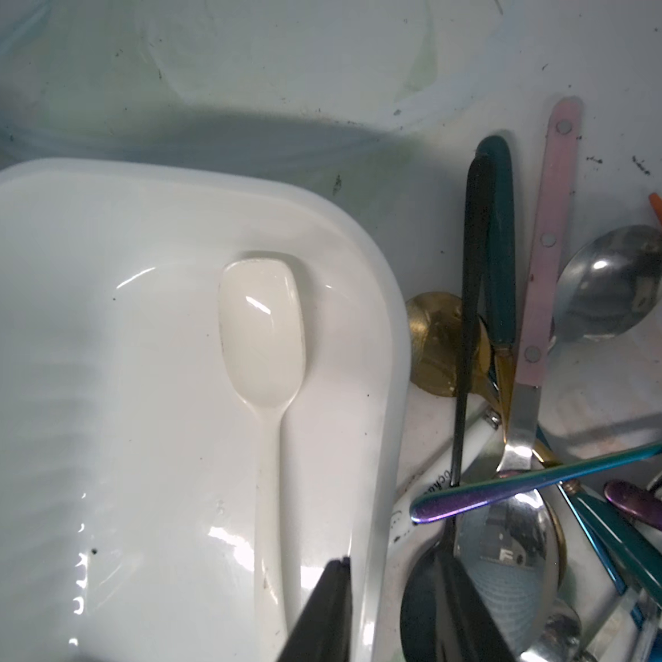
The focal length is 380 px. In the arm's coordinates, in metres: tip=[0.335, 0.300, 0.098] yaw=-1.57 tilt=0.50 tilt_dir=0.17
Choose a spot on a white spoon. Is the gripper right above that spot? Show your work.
White spoon: at (263, 332)
Going straight down, the gripper lands at: (389, 539)
Error right in the picture ≈ -0.063 m
Error up in the picture ≈ 0.060 m
Picture right, in the arm's axes = (cos(yaw), sin(yaw)) = (cos(-1.57), sin(-1.57)) = (0.001, -1.000)
Picture up, in the arm's axes = (-sin(yaw), cos(yaw)) = (1.000, 0.001)
Move = error right * picture right + error up * picture up = -0.063 * (0.001, -1.000) + 0.060 * (1.000, 0.001) = (0.060, 0.063) m
Target = tip + move = (0.335, 0.300) + (0.060, 0.063) = (0.395, 0.363) m
Length of the move = sqrt(0.060^2 + 0.063^2) = 0.087 m
Lined up (within 0.02 m)? 0.087 >= 0.02, so no
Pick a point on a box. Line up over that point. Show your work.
Box: at (67, 414)
Going straight down, the gripper lands at: (389, 539)
Error right in the picture ≈ -0.157 m
Error up in the picture ≈ 0.023 m
Picture right, in the arm's axes = (cos(yaw), sin(yaw)) = (cos(-1.57), sin(-1.57)) = (0.001, -1.000)
Picture up, in the arm's axes = (-sin(yaw), cos(yaw)) = (1.000, 0.001)
Move = error right * picture right + error up * picture up = -0.157 * (0.001, -1.000) + 0.023 * (1.000, 0.001) = (0.023, 0.157) m
Target = tip + move = (0.335, 0.300) + (0.023, 0.157) = (0.358, 0.457) m
Length of the move = sqrt(0.023^2 + 0.157^2) = 0.159 m
Lined up before the move (within 0.02 m)? 0.159 >= 0.02, so no
